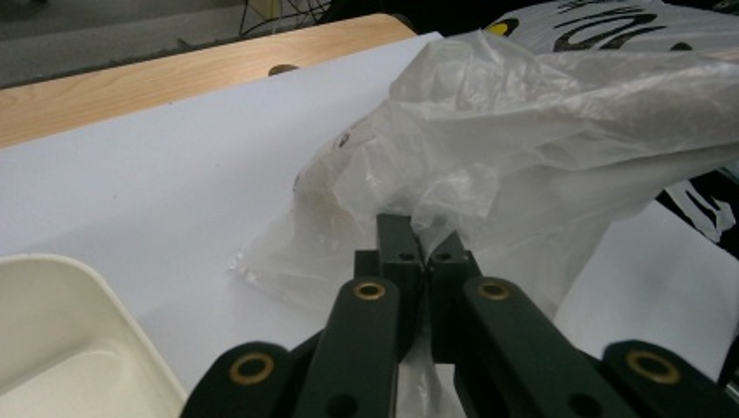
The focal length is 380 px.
viewer distance to pixel (340, 98) - 41.9 centimeters
viewer distance to pixel (199, 249) - 27.9 centimeters
viewer distance to pixel (13, 202) - 26.6 centimeters
viewer distance to pixel (122, 147) - 31.5 centimeters
viewer distance to pixel (501, 354) - 5.7 centimeters
